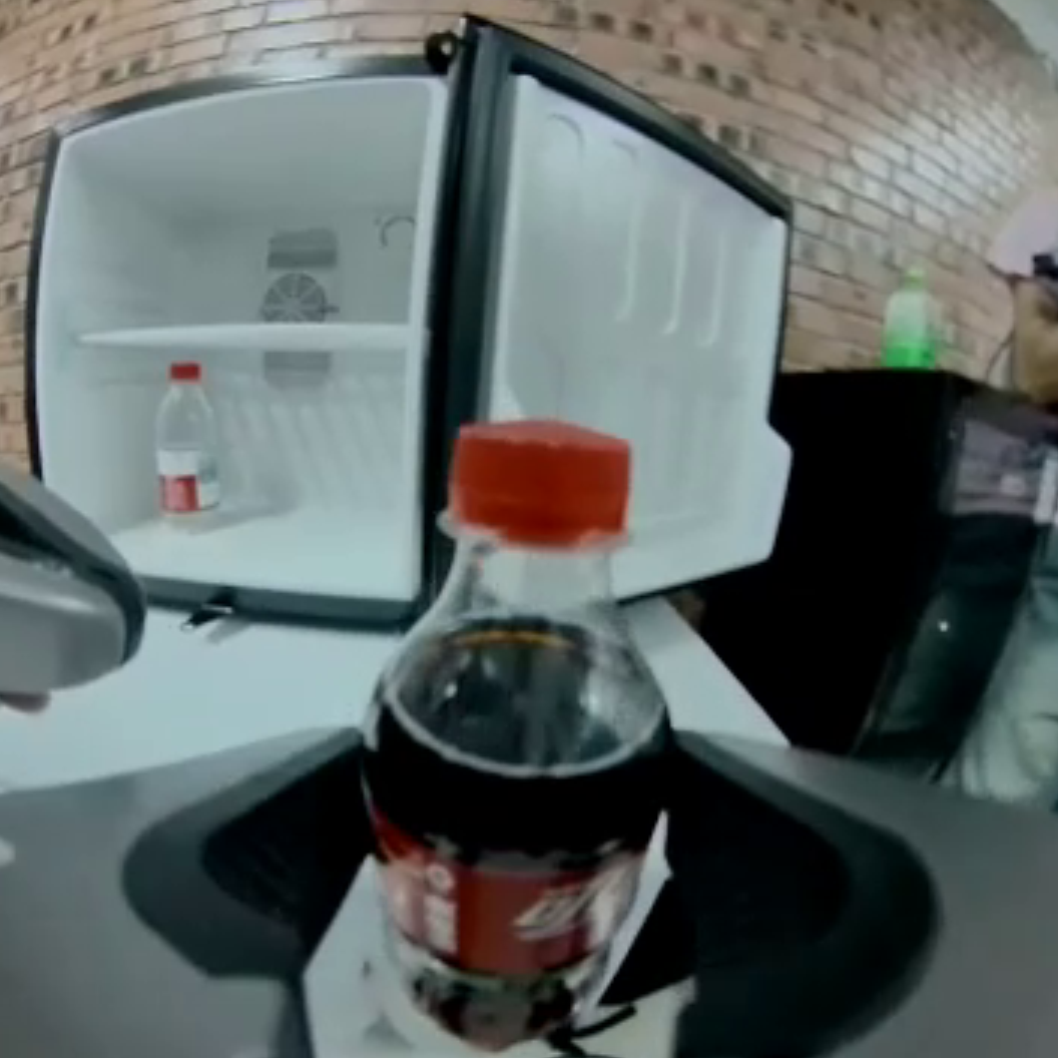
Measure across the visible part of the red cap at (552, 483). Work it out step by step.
Actual size ≈ 3.4 cm
Opposite edges: (452, 483), (626, 483)
Size in pixels = 626 - 452 = 174 px
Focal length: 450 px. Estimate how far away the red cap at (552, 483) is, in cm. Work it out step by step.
Distance = focal length · actual size / size in pixels = 450 · 3.4 / 174 = 8.8 cm
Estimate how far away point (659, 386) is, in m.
0.388
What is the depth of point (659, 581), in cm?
37.2
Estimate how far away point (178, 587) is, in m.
0.360
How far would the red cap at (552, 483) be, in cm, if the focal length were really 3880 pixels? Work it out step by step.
Distance = focal length · actual size / size in pixels = 3880 · 3.4 / 174 = 75.8 cm
